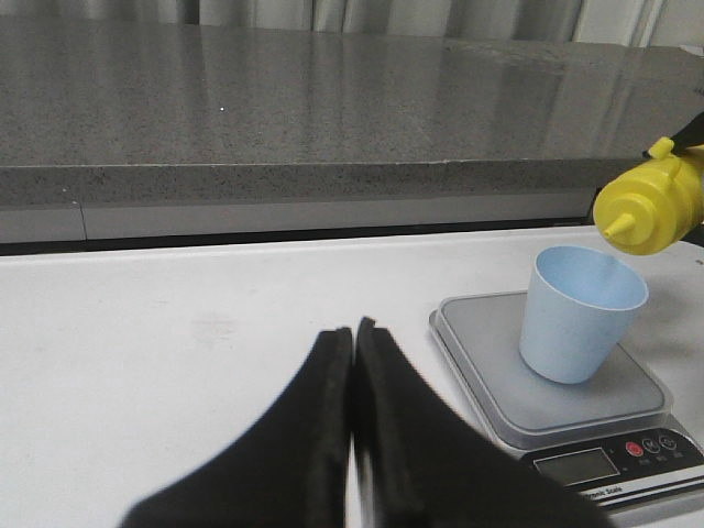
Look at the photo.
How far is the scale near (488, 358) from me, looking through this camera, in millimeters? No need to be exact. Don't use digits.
Four hundred twenty-four millimetres
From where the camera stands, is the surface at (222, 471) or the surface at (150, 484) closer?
The surface at (222, 471)
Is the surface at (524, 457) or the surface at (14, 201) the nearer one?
The surface at (524, 457)
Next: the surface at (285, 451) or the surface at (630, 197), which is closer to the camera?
The surface at (285, 451)
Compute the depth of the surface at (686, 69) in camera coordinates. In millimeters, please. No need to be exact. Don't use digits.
One thousand fifty-nine millimetres
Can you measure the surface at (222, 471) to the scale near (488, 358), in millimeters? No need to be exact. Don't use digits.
Three hundred eighty-six millimetres
